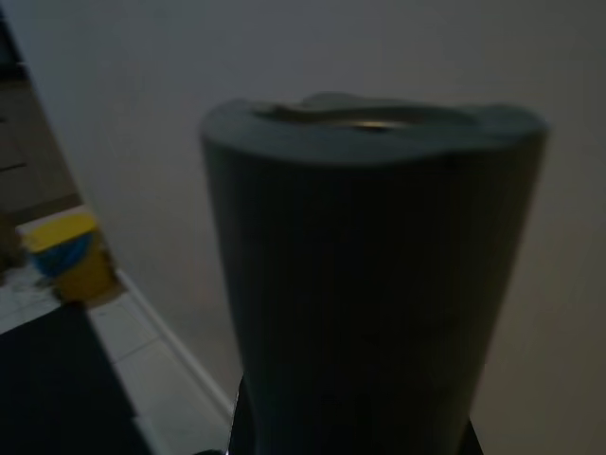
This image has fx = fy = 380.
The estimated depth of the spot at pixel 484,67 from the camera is 19.3 cm.
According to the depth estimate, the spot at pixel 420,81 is 22.1 cm from the camera.
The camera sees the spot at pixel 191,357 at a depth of 96.8 cm.
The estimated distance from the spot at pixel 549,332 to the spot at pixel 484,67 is 15.2 cm.
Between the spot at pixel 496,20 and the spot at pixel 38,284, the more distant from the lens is the spot at pixel 38,284.
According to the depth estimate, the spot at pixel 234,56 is 34.9 cm from the camera.
